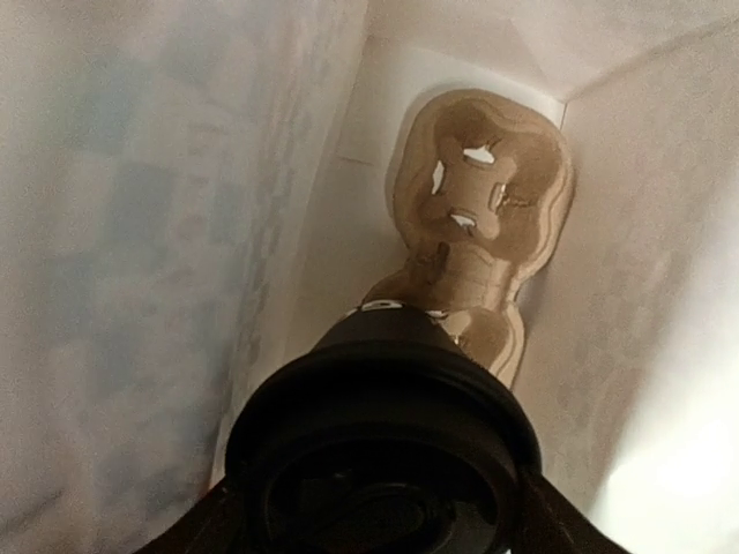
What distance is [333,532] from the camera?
2.93 inches

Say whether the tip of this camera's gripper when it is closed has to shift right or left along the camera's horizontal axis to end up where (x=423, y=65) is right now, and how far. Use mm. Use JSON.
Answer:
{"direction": "right", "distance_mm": 30}

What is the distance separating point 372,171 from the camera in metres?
0.263

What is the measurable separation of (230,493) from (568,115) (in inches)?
11.30

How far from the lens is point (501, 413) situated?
0.084 meters

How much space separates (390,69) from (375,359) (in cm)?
23.9

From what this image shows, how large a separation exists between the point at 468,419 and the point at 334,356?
3.3cm

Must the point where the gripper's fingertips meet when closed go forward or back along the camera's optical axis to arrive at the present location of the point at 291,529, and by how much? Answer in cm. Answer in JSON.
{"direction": "back", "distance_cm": 1.9}

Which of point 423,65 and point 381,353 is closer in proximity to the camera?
point 381,353

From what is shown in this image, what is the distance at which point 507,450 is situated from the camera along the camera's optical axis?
81 mm

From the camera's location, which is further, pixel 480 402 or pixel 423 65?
pixel 423 65

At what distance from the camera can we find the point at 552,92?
0.237 m

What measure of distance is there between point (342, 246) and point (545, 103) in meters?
0.182

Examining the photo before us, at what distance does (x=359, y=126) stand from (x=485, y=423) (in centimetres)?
23.0

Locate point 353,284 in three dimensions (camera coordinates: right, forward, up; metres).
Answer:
(-0.018, 0.276, 0.003)

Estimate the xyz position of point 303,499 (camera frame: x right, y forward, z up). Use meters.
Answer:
(-0.017, 0.075, -0.046)

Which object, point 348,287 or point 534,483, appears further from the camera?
point 348,287

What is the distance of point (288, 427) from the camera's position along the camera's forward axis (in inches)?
3.05

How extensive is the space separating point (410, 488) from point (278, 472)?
2.8cm

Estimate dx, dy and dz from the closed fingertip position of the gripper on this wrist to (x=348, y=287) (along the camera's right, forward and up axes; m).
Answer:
(-0.023, 0.183, 0.053)

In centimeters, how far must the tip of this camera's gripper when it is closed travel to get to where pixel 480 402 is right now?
3.6

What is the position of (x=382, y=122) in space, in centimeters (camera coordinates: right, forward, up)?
(0.2, 25.8, 11.7)

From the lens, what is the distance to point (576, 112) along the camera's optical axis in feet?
0.750

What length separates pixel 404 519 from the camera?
2.94 inches

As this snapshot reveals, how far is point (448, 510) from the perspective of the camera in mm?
74
